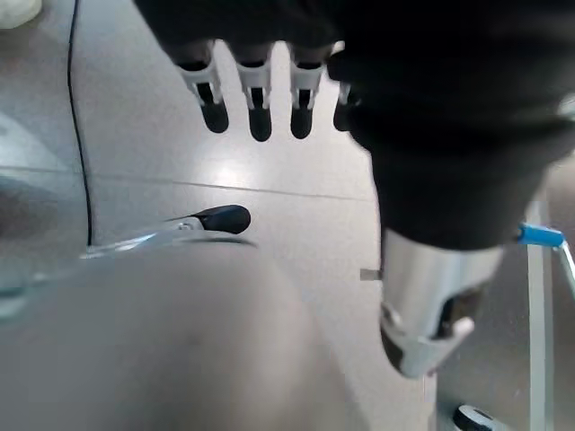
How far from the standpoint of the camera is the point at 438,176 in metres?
0.065

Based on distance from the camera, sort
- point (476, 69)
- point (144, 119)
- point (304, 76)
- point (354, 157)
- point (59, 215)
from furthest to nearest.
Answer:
point (354, 157) > point (144, 119) > point (59, 215) > point (304, 76) > point (476, 69)

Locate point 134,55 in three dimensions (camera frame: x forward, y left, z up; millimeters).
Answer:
(623, 345, 383)

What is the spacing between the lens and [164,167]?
61.5 cm

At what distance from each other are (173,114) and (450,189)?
0.685 meters

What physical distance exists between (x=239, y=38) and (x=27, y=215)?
0.682 metres

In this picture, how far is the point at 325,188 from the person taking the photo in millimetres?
695

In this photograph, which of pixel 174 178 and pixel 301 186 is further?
pixel 301 186

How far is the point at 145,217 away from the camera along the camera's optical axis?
0.597 meters

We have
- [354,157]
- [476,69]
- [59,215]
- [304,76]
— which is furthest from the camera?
[354,157]

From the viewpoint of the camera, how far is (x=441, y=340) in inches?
3.95

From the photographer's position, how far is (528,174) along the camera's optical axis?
0.206 feet

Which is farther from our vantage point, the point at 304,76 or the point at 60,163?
the point at 60,163

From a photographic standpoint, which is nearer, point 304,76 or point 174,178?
point 304,76

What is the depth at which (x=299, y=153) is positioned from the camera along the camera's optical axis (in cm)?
69.3

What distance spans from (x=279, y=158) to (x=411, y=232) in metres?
0.627

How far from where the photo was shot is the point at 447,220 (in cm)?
7.4

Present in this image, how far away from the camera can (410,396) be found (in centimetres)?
65.9

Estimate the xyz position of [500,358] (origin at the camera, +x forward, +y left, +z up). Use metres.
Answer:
(0.729, -0.547, -0.340)

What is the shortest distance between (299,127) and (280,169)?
496mm

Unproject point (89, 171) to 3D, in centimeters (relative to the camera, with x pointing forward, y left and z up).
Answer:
(58.0, 41.4, 11.7)

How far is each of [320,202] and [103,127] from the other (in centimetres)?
49.7

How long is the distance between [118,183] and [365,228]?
56.5 centimetres
